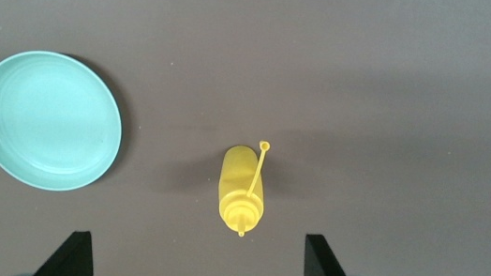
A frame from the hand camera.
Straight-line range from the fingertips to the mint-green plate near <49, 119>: 419 mm.
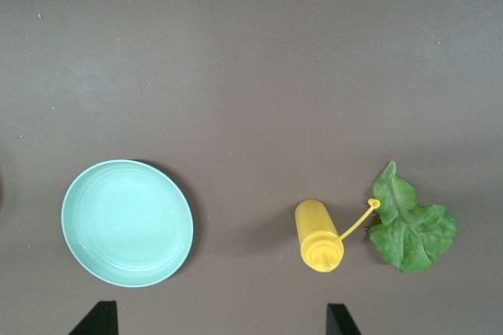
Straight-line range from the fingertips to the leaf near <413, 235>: 434 mm.
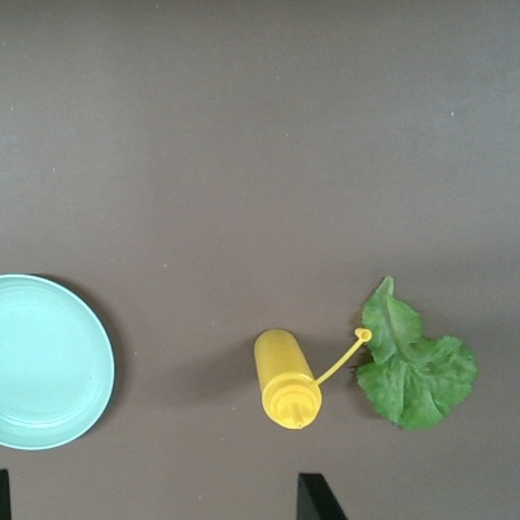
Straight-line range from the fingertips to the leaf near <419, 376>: 435 mm.
